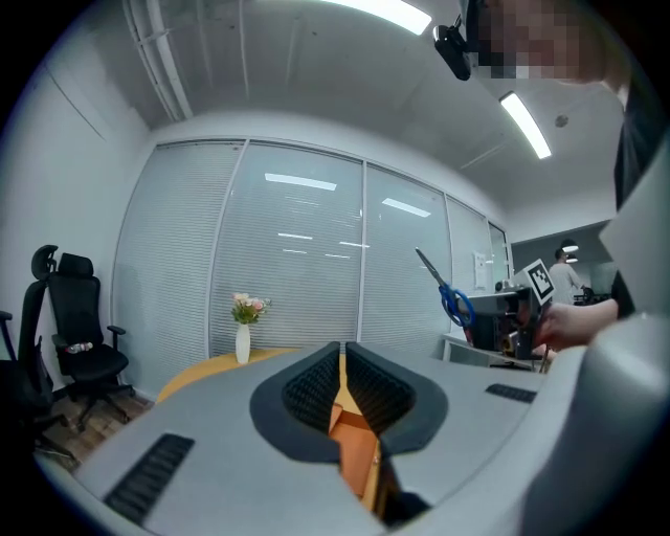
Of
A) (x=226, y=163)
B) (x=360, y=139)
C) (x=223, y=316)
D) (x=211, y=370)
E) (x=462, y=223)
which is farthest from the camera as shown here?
(x=462, y=223)

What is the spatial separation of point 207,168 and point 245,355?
145.9 cm

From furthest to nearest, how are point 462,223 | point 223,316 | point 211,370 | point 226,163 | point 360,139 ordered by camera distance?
point 462,223 → point 360,139 → point 226,163 → point 223,316 → point 211,370

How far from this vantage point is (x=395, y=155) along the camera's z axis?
1.508m

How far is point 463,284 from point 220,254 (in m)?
2.400

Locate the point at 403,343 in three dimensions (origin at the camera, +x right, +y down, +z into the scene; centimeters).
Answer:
(58.7, 68.4, 125.6)

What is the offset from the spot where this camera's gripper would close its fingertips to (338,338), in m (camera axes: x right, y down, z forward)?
(0.004, 0.485, 1.008)

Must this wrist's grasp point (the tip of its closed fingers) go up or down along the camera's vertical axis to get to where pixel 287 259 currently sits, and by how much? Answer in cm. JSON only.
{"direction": "up", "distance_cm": 10.8}

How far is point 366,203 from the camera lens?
4.313 feet

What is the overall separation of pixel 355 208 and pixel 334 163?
48.5 centimetres

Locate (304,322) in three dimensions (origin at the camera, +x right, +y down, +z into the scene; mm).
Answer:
(-233, 399, 1070)

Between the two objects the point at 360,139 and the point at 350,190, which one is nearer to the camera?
the point at 350,190

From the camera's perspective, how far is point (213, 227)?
37.84 inches

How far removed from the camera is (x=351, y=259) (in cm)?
121.8

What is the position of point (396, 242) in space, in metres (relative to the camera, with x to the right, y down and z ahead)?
(0.526, -0.218, 1.349)

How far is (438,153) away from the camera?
70.60 inches

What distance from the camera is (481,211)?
6.185 feet

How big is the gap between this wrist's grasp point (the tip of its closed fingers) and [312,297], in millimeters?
1028

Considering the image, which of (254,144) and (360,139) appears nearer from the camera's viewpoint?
(254,144)

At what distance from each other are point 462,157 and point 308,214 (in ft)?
9.772

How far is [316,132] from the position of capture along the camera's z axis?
127.3 centimetres

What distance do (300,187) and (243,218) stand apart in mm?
506

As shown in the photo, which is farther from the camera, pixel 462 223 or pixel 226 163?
pixel 462 223

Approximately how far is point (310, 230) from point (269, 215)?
1.078ft

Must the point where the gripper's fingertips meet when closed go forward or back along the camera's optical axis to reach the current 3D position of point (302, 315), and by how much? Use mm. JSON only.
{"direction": "forward", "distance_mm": 963}

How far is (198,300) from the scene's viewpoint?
34.66 inches

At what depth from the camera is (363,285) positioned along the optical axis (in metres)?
1.214
